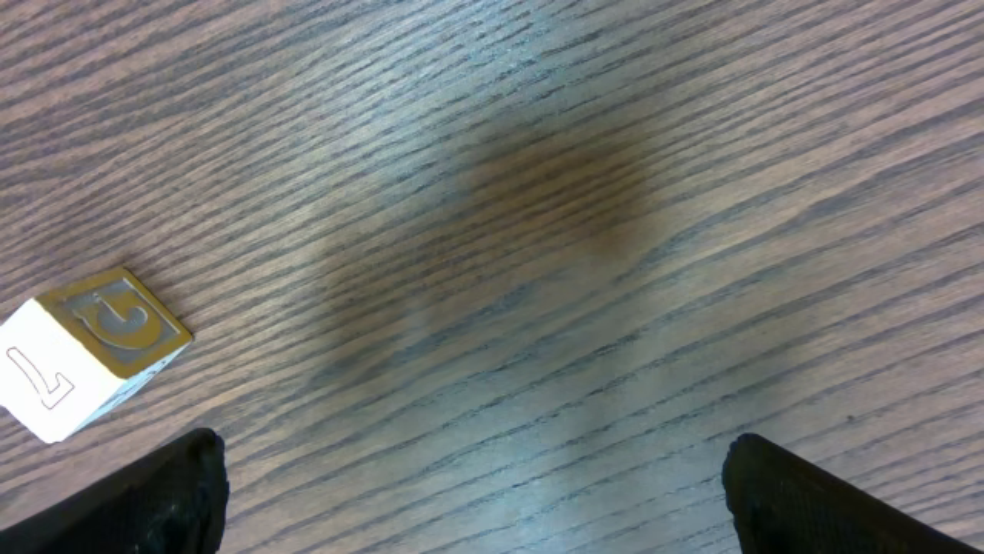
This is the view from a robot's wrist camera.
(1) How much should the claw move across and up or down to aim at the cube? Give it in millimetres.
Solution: left 99 millimeters, then up 6 millimeters
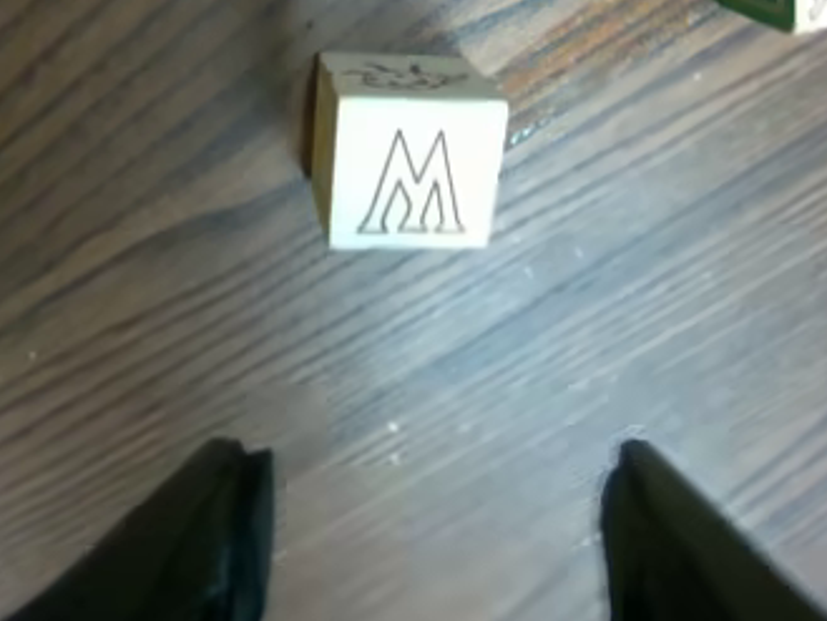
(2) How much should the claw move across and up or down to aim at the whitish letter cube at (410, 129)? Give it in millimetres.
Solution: right 1 millimeter, then up 20 millimeters
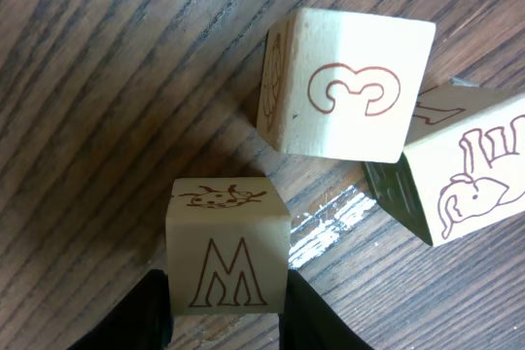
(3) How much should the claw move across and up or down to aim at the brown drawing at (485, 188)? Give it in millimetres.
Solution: right 65 millimeters, then up 37 millimeters
